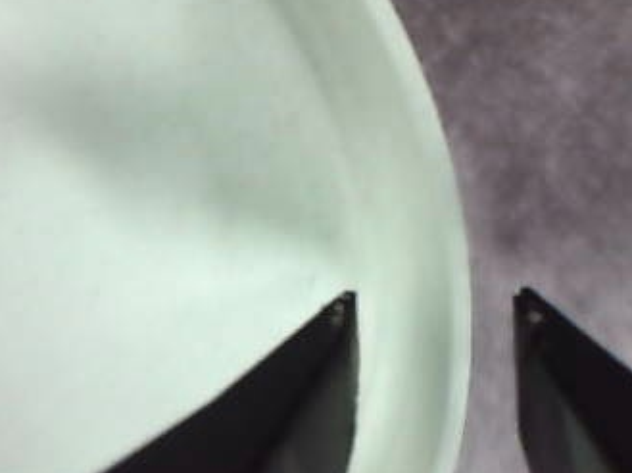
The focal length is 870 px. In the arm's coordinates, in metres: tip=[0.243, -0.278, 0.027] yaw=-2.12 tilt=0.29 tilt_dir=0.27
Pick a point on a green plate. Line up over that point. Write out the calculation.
Green plate: at (77, 106)
Going straight down, the gripper lands at: (439, 314)
Gap right in the image ~ -0.069 m
Gap up in the image ~ 0.029 m
Image right, in the arm's axes = (cos(yaw), sin(yaw)) = (cos(-2.12), sin(-2.12)) = (-0.522, -0.853)
Image up, in the arm's axes = (-sin(yaw), cos(yaw)) = (0.853, -0.522)
Move = gap right * image right + gap up * image up = -0.069 * (-0.522, -0.853) + 0.029 * (0.853, -0.522) = (0.061, 0.044) m
Target = tip + move = (0.243, -0.278) + (0.061, 0.044) = (0.304, -0.234) m
Length of the move = sqrt(0.061**2 + 0.044**2) = 0.075 m
Lined up to begin with (within 0.02 m)? 0.075 >= 0.02, so no
